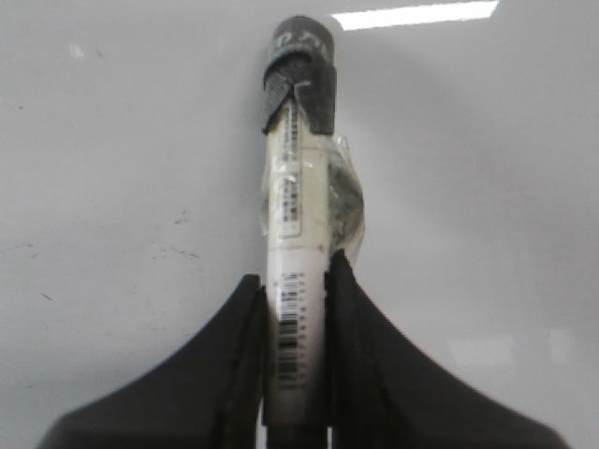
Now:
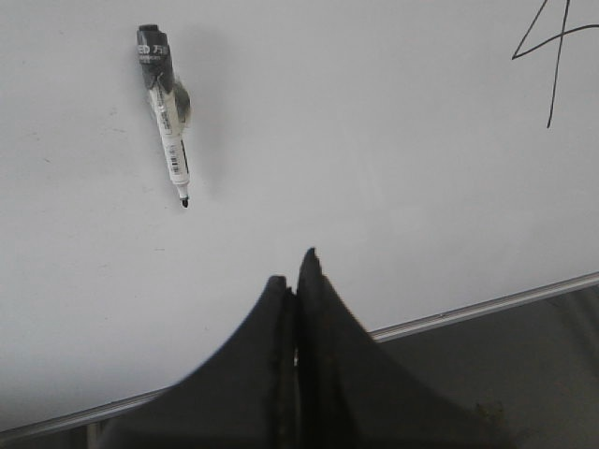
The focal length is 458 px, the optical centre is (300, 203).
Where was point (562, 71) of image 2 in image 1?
out of view
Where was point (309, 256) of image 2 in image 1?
on the gripper
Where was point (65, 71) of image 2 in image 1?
[103, 135]
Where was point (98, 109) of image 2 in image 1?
[157, 212]
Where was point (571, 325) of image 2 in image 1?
out of view
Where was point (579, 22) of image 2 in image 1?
out of view
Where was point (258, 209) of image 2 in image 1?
hidden
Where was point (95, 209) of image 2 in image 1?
hidden
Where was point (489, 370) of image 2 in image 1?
out of view
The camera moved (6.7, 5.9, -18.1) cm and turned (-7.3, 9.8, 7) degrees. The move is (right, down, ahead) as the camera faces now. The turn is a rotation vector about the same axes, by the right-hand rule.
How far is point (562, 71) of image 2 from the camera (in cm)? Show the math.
Match in image 1: out of view, so can't triangulate
Estimated depth ≈ 41.0 cm
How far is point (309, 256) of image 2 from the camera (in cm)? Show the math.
Match in image 1: it moves with the camera, so can't triangulate
Estimated depth ≈ 12.1 cm
